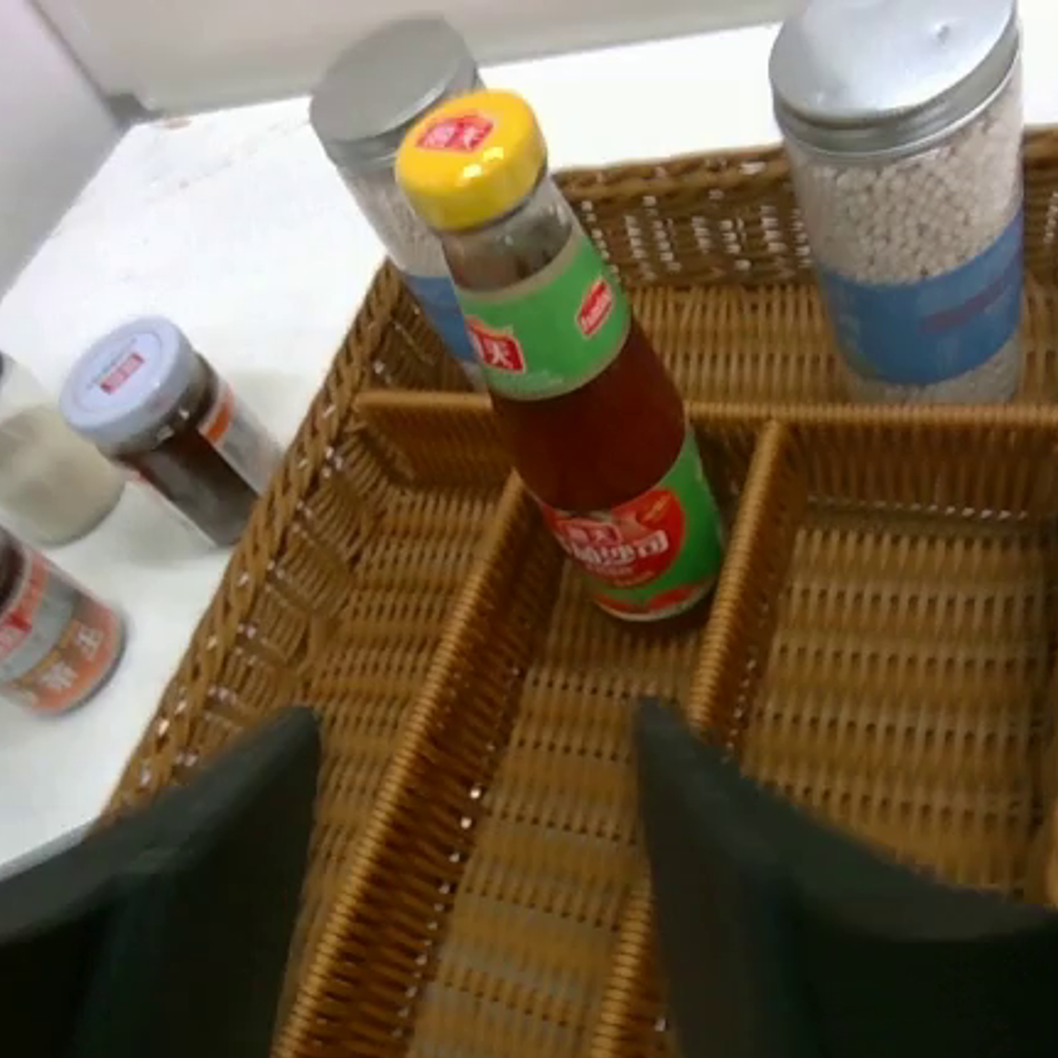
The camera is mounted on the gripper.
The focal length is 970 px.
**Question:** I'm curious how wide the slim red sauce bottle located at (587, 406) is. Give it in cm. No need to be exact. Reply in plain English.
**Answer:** Just about 4 cm.

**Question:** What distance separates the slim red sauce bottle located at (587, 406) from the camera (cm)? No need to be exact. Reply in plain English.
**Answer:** 25 cm, roughly.

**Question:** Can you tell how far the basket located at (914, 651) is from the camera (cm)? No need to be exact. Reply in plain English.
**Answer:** Looks like 31 cm.

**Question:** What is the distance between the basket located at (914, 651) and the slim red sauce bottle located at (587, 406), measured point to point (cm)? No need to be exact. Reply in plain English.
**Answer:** I'd say 14 cm.

